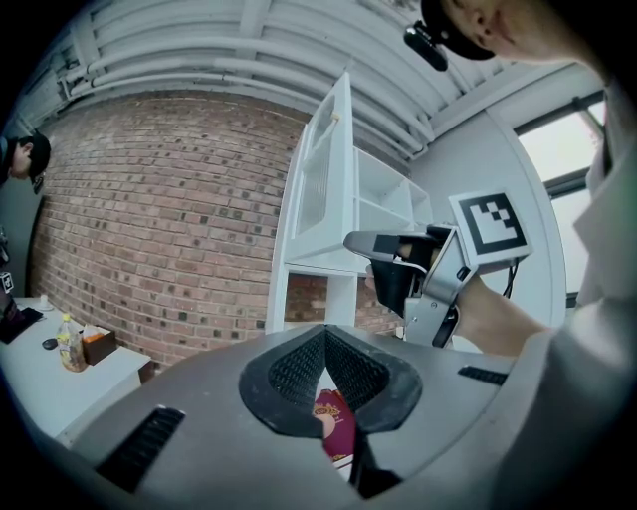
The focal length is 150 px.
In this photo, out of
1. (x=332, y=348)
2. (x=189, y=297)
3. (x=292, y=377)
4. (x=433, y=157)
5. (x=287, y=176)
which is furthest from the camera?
(x=433, y=157)

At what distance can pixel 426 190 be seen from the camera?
1.27 metres

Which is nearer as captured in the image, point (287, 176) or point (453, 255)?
point (453, 255)

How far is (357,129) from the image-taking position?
113.5 cm

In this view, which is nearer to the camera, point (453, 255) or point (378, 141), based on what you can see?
point (453, 255)

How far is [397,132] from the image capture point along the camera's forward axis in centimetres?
103.8

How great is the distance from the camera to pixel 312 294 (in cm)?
79.0

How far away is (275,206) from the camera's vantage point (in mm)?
781

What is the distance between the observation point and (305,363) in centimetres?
7.9

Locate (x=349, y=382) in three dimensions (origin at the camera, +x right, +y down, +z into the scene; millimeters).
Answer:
(18, 81, 75)

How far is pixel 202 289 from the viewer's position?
0.58 metres

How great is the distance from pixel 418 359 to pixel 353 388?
4.4 cm

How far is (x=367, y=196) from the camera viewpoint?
981mm

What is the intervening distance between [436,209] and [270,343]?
1595 millimetres

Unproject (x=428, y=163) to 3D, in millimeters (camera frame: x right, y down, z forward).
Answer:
(1134, -938, 1258)

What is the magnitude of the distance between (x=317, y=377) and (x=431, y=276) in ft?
0.39

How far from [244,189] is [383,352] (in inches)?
34.77
